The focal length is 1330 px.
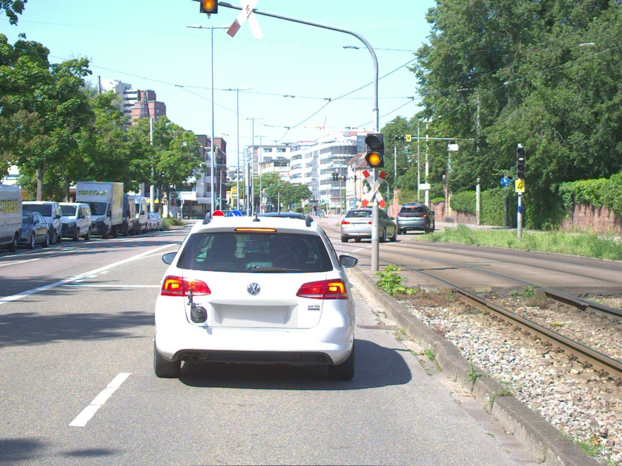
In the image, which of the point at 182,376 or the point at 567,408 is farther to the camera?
the point at 182,376

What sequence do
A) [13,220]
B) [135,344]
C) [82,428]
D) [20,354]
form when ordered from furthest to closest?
[13,220] → [135,344] → [20,354] → [82,428]

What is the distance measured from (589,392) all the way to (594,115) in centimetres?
5603

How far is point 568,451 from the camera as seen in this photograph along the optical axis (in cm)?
790

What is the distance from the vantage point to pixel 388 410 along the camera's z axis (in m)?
10.3

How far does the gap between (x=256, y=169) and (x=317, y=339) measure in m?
56.9

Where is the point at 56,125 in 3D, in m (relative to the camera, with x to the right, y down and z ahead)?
(-13.39, -5.61, 69.82)

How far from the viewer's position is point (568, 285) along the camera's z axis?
23.9 meters

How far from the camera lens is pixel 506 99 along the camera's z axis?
238 feet

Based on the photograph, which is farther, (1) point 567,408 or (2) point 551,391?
(2) point 551,391

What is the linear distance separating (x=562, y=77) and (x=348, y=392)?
58.9m

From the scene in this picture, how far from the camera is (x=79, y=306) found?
19729 mm

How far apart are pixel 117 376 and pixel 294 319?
6.39 feet

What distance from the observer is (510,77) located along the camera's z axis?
69.5 m

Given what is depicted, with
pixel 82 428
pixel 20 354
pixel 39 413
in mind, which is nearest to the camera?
pixel 82 428

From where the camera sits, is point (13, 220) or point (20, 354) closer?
point (20, 354)

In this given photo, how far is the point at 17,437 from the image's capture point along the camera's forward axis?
880cm

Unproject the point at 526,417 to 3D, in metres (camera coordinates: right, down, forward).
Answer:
(1.48, 1.26, 9.18)

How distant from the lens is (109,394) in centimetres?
1075

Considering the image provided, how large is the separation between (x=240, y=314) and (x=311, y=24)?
19379mm

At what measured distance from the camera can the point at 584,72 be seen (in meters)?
65.6

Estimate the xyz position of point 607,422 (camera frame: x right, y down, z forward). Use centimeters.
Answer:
(213, 135, 961)

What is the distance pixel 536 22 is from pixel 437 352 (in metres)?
58.2
